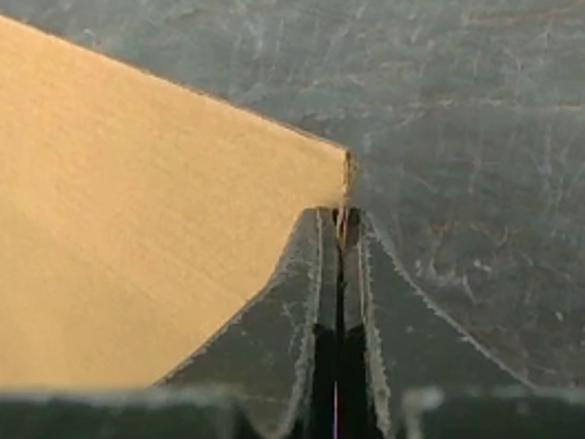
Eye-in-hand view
The difference in camera distance, pixel x=568, y=149 minus pixel x=382, y=278, is 27.3 cm.
Along the camera's viewing axis, pixel x=200, y=287 is 20.4 cm out.
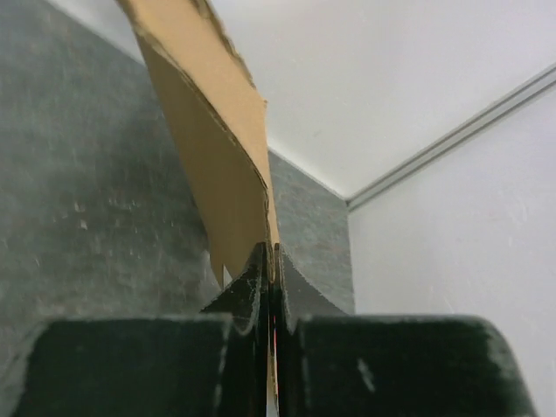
The difference in camera distance, pixel x=46, y=95 minus pixel x=293, y=309, is 38.2 cm.
Along the camera's viewing axis, pixel x=401, y=181 is 80.5 cm out.
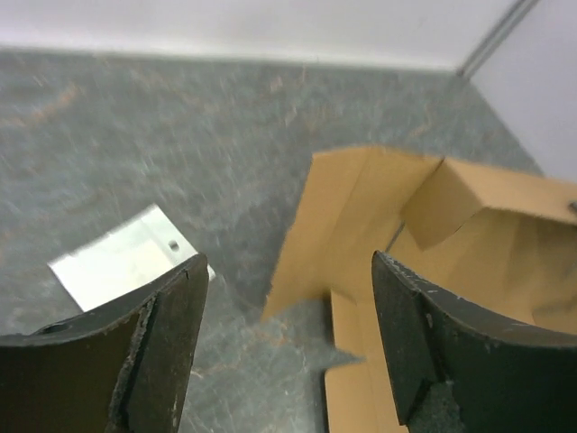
The difference in camera distance, pixel x=237, y=152 minus pixel x=129, y=162, is 6.0 cm.
Along the camera's viewing axis, pixel x=97, y=172 is 36.0 cm out.
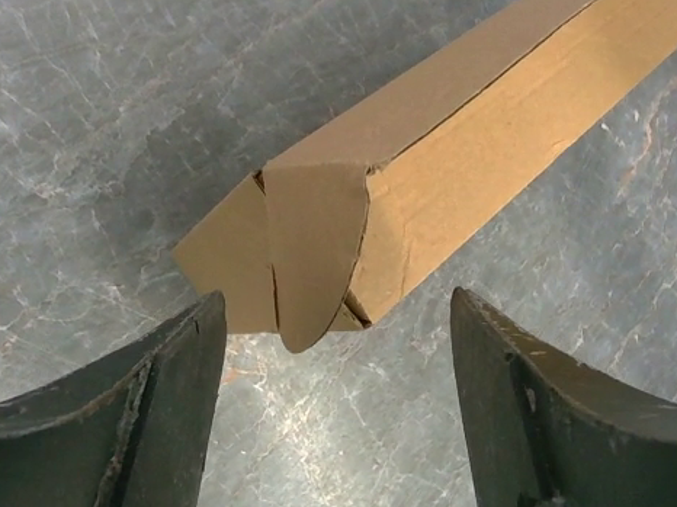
The difference in camera distance, pixel x=469, y=375 minus pixel x=638, y=408, is 5.3 cm.
Along the camera's viewing axis, pixel x=237, y=494 is 33.5 cm out.
